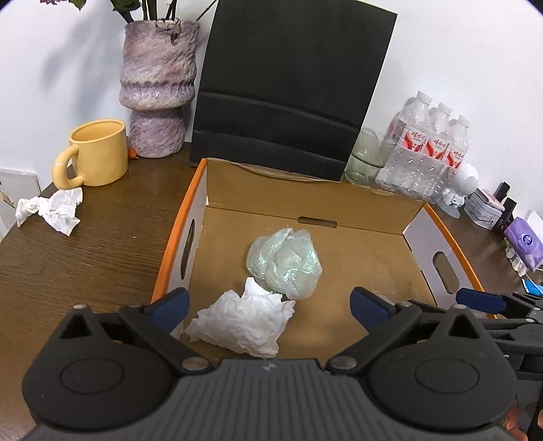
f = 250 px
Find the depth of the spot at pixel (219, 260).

10.6 in

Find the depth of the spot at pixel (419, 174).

18.9 in

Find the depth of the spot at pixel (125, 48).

10.6 in

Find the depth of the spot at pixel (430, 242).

12.5 in

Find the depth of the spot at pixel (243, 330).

7.2 in

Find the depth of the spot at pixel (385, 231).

14.6 in

